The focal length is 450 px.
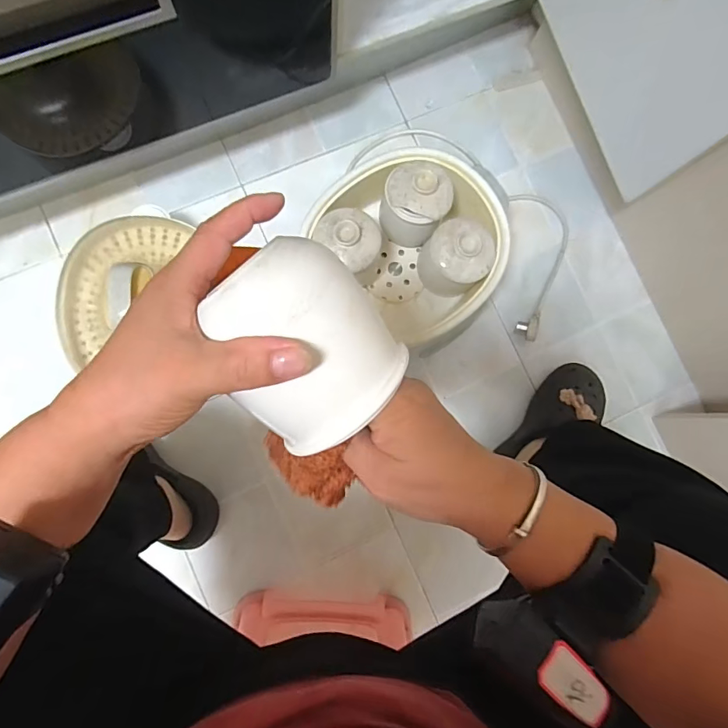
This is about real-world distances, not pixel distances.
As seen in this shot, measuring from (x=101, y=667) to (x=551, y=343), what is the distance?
0.719m

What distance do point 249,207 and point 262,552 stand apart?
0.603 meters

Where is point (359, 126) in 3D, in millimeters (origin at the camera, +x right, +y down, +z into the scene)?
(-7, -402, 757)

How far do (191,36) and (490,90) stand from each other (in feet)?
1.651

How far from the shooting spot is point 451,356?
2.448 ft

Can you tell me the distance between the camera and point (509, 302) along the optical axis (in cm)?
75.1

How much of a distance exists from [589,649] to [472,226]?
0.486 m

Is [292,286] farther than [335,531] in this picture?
No

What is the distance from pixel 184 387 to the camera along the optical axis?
18.7cm

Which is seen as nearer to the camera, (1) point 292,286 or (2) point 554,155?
(1) point 292,286

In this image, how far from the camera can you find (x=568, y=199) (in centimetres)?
77.1

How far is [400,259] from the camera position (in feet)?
2.241

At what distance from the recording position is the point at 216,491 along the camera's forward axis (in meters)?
0.699

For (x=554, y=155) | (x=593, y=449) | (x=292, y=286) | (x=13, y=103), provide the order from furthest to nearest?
(x=554, y=155), (x=13, y=103), (x=593, y=449), (x=292, y=286)

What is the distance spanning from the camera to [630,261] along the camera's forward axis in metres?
0.780

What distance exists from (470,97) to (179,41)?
0.488 m

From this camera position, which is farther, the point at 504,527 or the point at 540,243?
the point at 540,243

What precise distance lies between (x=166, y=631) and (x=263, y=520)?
0.952ft

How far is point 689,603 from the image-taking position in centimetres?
21.7

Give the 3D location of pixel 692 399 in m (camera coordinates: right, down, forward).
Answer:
(0.576, 0.063, 0.783)

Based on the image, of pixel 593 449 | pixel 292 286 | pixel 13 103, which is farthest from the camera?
pixel 13 103

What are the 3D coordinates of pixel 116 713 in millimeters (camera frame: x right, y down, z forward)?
(-201, 284, 363)

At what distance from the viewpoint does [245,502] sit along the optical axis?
70.2cm
